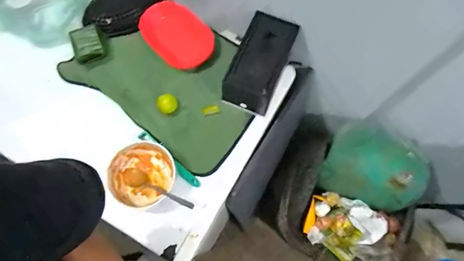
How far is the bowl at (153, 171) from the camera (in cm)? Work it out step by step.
Endpoints: (106, 174), (175, 174)
True span ~ 13.7 cm
Apparent span = 175 - 106 = 69 px
Focal length ~ 310 px
Depth = focal length * true span / apparent span = 310 * 13.7 / 69 = 61.6 cm
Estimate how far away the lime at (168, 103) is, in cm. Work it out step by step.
Endpoints: (156, 103), (178, 103)
True span ~ 4.9 cm
Apparent span = 178 - 156 = 22 px
Depth = focal length * true span / apparent span = 310 * 4.9 / 22 = 69.0 cm
